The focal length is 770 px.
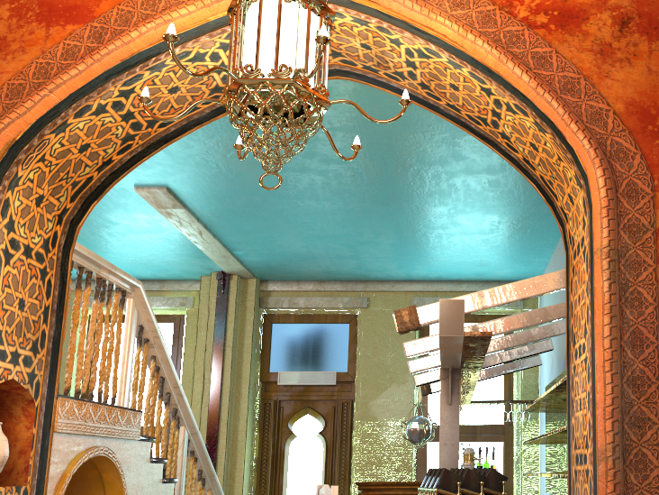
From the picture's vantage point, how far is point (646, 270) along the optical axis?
13.8 feet

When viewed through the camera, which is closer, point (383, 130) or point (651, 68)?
point (651, 68)

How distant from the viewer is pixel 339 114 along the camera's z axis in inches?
269

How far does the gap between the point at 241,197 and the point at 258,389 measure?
4.43m

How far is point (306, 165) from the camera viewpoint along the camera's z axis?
26.2 ft

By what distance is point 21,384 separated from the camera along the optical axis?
5293mm

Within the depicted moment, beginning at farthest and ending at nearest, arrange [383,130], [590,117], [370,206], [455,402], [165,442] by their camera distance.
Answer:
[370,206], [165,442], [383,130], [455,402], [590,117]

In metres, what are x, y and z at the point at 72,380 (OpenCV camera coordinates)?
(-3.92, 2.12, 12.78)

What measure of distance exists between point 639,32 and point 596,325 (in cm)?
186

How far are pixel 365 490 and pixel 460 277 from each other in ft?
11.6

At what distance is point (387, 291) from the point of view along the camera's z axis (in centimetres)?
1238

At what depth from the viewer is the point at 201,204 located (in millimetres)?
9284

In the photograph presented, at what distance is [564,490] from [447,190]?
12.2 ft

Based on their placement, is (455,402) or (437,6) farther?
(455,402)

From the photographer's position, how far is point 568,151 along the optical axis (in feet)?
15.2

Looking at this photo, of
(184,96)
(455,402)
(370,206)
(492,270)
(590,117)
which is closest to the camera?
(590,117)

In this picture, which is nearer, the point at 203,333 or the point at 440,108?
the point at 440,108

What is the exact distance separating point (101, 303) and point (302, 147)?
354cm

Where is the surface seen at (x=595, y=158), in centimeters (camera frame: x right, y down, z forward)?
(153, -53, 437)

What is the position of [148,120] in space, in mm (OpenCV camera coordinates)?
(-1232, -858, 5773)

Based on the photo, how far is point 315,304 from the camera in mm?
12449

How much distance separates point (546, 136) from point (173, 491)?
5254 mm

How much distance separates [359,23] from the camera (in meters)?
5.27
